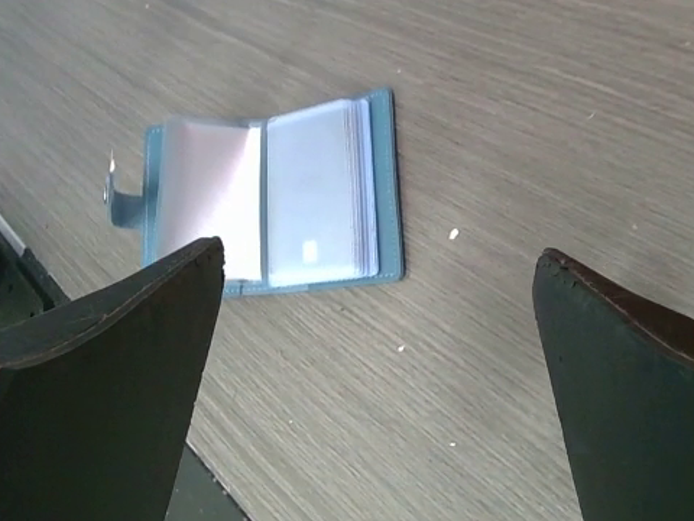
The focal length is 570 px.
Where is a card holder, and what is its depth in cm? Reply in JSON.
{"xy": [327, 213], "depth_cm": 30.0}
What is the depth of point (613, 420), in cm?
9.6
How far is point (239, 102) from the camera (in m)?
0.365
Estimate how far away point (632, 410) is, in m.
0.089
